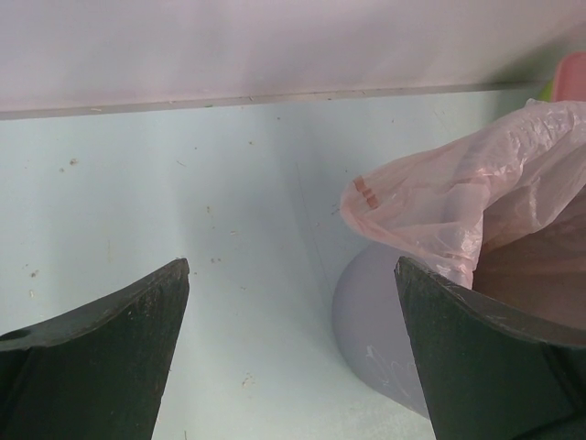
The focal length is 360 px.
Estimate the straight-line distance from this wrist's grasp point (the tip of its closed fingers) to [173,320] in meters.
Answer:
0.050

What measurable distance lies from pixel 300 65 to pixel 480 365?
1.462 ft

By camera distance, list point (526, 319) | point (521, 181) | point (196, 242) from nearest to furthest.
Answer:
point (526, 319) < point (521, 181) < point (196, 242)

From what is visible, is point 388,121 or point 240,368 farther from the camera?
point 388,121

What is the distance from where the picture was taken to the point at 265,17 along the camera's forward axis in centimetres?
36.8

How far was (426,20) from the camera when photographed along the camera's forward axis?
42.7cm

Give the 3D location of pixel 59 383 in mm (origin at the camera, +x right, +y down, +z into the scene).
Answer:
(-46, 31, 68)

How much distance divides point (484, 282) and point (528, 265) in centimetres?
6.5

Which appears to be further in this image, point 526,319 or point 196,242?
point 196,242

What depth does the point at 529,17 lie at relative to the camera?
0.466 metres

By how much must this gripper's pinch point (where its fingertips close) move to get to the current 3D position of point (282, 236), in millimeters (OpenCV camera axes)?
(-15, -2, 291)

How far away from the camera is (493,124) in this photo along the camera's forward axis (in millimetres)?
212

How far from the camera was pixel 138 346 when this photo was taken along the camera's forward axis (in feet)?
0.335

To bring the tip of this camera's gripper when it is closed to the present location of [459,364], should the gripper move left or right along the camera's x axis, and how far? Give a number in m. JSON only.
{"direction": "right", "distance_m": 0.045}

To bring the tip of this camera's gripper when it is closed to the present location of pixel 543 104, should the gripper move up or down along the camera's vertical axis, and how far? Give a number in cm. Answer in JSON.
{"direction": "up", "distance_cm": 9.1}

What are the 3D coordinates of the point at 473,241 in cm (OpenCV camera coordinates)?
(8.8, 0.9, 17.6)

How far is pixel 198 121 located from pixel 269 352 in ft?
0.980

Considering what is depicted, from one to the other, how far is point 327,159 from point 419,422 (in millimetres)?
340

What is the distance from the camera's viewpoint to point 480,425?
8.4 centimetres

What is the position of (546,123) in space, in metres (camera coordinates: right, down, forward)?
(0.149, -0.059, 0.212)

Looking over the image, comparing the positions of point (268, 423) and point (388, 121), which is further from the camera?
point (388, 121)

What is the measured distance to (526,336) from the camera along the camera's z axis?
2.78 inches

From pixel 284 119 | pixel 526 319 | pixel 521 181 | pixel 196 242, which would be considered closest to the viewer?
pixel 526 319

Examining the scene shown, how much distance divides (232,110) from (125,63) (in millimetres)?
138

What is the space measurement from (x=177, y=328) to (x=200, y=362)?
269 mm

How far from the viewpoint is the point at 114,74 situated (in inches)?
15.49

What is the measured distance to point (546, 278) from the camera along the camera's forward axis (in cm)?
34.5
